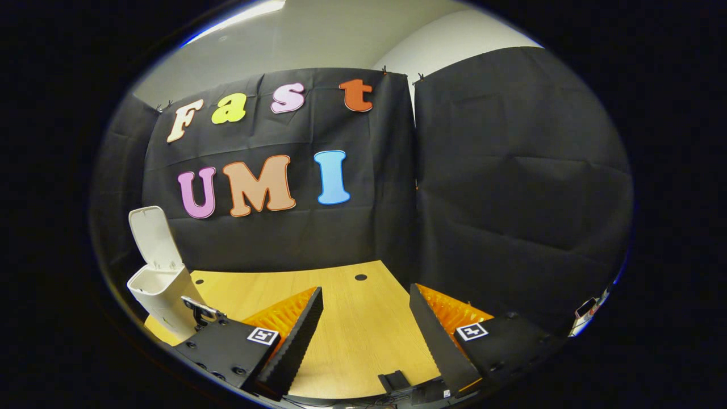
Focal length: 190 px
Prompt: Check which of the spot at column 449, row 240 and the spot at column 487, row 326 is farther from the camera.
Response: the spot at column 449, row 240

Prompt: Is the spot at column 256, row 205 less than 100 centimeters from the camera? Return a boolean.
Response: true

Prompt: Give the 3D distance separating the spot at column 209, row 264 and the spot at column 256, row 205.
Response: 49.2 centimeters

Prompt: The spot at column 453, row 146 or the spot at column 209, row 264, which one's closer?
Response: the spot at column 453, row 146

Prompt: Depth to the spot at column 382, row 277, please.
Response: 78.2 centimeters

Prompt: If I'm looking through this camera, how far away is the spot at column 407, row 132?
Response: 84.3 centimeters

